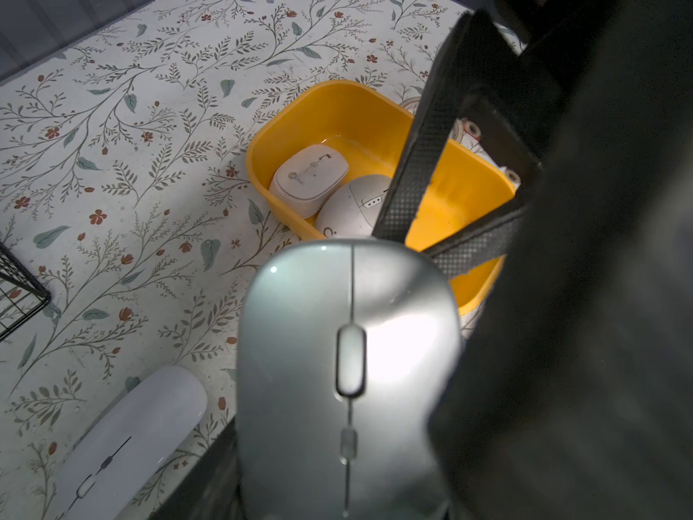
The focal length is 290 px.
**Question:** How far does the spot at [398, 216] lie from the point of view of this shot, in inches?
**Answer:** Roughly 3.4 in.

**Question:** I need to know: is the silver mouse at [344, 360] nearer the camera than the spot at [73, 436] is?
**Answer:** yes

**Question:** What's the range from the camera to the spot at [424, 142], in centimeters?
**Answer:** Roughly 8.3 cm.

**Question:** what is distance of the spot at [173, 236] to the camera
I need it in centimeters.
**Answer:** Its depth is about 29.9 cm.

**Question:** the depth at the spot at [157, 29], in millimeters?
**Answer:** The camera is 413 mm from the spot at [157, 29].

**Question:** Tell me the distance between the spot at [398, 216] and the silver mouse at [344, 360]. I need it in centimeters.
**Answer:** Approximately 4.2 cm.

